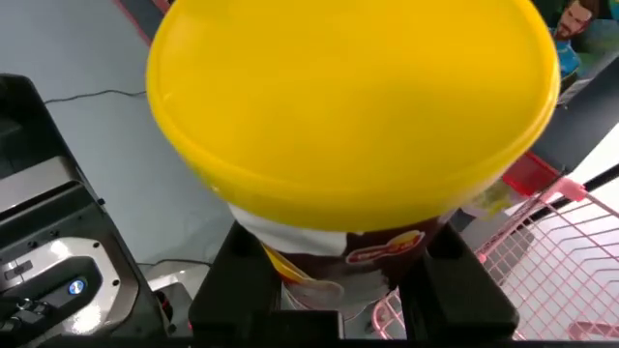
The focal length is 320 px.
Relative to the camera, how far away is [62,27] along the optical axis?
1.806m

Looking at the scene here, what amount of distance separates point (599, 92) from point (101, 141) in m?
1.715

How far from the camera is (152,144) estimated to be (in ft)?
4.812

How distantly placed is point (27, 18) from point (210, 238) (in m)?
1.730

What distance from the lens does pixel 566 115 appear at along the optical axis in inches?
12.83

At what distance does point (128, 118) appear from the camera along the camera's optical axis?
1.543 meters

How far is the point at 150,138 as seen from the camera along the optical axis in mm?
1488

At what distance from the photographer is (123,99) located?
5.228ft

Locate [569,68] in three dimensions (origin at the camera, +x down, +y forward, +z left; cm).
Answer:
(-9.5, 28.3, -23.2)

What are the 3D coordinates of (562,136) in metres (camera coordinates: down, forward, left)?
(-0.038, 0.313, -0.250)

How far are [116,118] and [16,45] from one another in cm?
79.2

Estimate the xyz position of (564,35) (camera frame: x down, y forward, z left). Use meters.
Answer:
(-0.120, 0.274, -0.220)

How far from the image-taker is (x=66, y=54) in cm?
171.2

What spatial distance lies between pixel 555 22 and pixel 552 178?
0.140 metres

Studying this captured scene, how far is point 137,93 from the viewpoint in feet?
5.202

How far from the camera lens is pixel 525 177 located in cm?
32.2
